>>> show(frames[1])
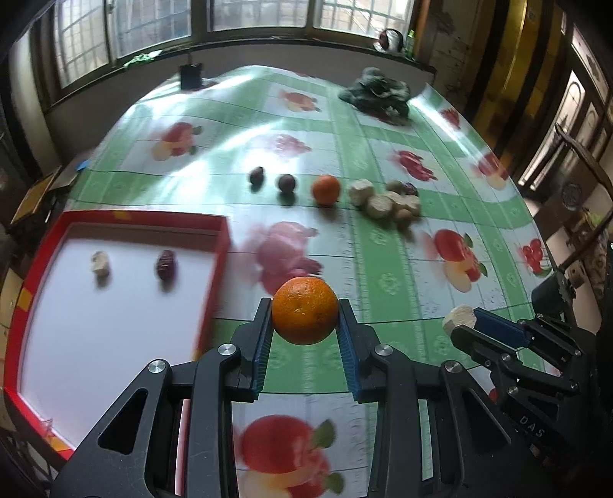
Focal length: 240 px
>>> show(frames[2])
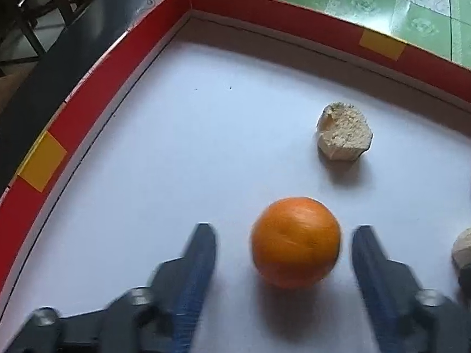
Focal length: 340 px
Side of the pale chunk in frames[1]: left.
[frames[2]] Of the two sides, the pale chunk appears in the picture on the right.
